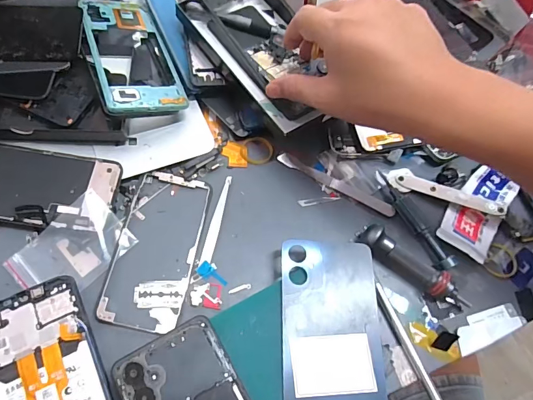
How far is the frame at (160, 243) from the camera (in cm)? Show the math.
Edge pixels: (180, 178), (132, 329)
Real size across the view ≈ 13.8 cm
Size in the image = √((180 − 132)² + (329 − 178)²) = 158 px
Focal length ≈ 380 px
Distance = focal length × real size / size in the image = 380 × 13.8 / 158 = 33.2 cm
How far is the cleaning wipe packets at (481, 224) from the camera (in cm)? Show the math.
Edge pixels: (496, 171), (457, 248)
Real size across the view ≈ 8.0 cm
Size in the image = √((496 − 457)² + (248 − 171)²) = 86 px
Distance = focal length × real size / size in the image = 380 × 8.0 / 86 = 35.3 cm
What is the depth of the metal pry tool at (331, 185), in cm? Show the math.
Edge pixels: (278, 156), (395, 214)
Real size across the view ≈ 12.5 cm
Size in the image = √((395 − 278)² + (214 − 156)²) = 131 px
Distance = focal length × real size / size in the image = 380 × 12.5 / 131 = 36.3 cm
